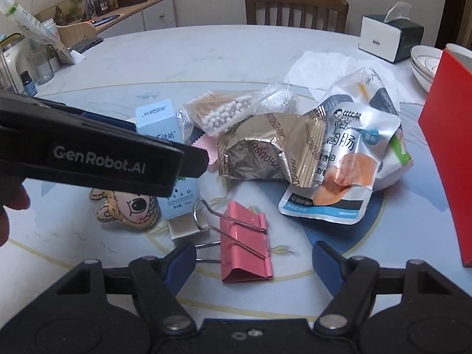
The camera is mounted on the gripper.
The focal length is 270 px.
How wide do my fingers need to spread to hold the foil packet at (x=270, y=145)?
57 mm wide.
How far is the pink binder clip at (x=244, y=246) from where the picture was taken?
164 mm.
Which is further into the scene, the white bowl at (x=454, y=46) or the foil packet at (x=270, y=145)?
The white bowl is farther.
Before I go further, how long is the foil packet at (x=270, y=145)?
I'd guess 82 mm.
